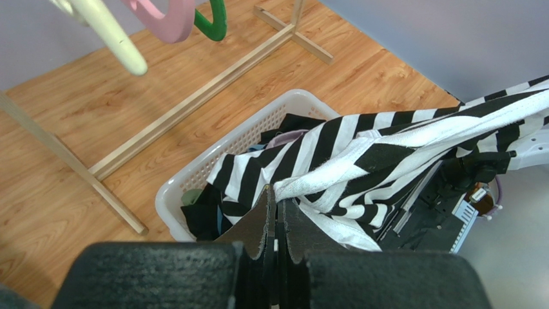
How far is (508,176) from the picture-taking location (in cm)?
65.5

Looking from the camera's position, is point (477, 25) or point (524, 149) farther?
point (477, 25)

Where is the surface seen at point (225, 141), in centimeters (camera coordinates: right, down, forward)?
(-8.9, -2.6, 46.0)

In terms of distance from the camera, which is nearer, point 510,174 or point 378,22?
point 510,174

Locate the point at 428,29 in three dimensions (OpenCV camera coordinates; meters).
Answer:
(0.405, -0.347, 0.749)

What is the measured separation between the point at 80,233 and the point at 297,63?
1.946 ft

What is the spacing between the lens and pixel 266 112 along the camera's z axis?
19.79 inches

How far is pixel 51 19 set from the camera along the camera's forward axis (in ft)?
1.769

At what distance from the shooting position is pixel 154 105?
1.965 feet

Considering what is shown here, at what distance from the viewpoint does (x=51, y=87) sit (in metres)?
0.580

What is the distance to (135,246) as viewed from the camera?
34 millimetres

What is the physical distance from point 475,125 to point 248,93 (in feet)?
1.743

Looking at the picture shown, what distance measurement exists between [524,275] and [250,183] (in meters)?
0.597

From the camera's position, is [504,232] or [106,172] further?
[504,232]

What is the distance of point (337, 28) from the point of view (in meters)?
0.818

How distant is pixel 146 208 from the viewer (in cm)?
49.6

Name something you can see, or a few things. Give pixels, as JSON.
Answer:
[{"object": "striped cloth", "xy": [387, 141]}]

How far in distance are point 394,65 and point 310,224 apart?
0.807 metres
